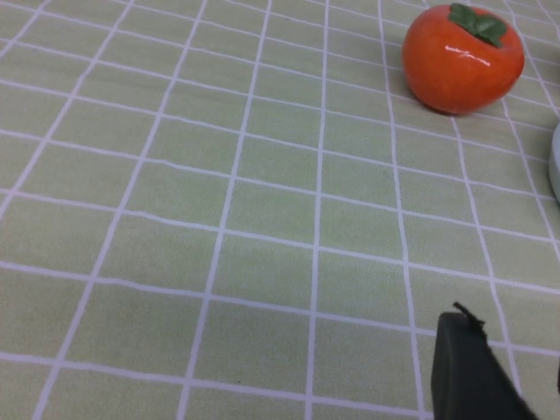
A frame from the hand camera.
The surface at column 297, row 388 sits 20.8 centimeters from the camera.
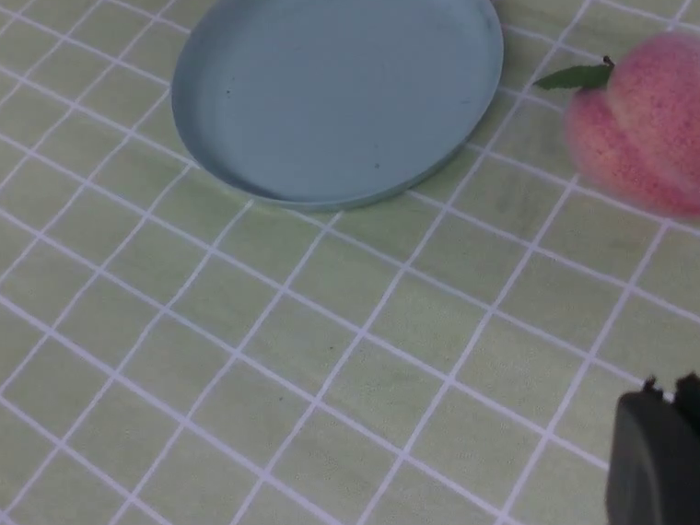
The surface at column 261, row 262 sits 42.6 centimeters from the camera.
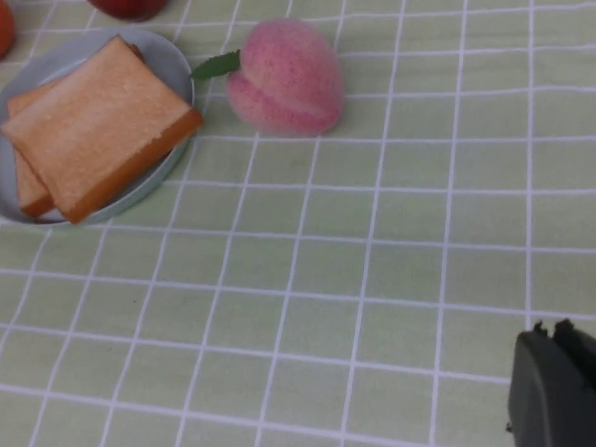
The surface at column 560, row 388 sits 8.6 centimeters from the camera.
